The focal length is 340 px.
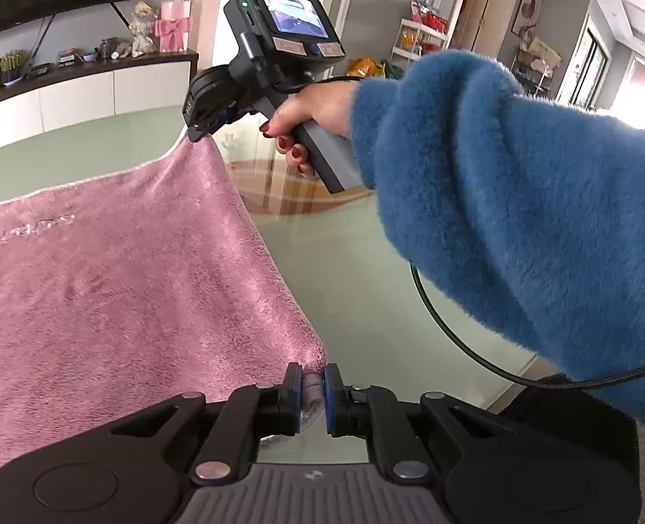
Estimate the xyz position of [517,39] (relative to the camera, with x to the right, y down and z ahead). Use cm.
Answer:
(200.6, -234.0, 247.9)

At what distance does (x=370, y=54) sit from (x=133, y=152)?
86.40 inches

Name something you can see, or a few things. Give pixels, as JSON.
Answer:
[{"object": "pink towel", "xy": [107, 296]}]

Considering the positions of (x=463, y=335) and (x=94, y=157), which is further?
(x=94, y=157)

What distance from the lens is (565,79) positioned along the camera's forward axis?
102.28 inches

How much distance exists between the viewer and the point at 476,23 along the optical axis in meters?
2.44

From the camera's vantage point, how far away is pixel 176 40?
4.280 ft

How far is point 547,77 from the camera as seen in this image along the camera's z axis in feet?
8.54

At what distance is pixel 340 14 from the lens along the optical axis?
175.8 centimetres

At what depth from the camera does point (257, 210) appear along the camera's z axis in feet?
1.18

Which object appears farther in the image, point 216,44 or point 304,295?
point 216,44

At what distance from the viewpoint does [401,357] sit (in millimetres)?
256

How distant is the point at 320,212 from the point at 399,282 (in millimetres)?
121

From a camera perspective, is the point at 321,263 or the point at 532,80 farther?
the point at 532,80

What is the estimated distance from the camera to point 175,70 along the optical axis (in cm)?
128.2

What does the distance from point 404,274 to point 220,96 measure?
9.54 inches

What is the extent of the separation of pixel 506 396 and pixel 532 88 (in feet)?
12.50

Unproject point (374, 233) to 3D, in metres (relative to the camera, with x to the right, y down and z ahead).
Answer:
(0.059, -0.033, 0.379)
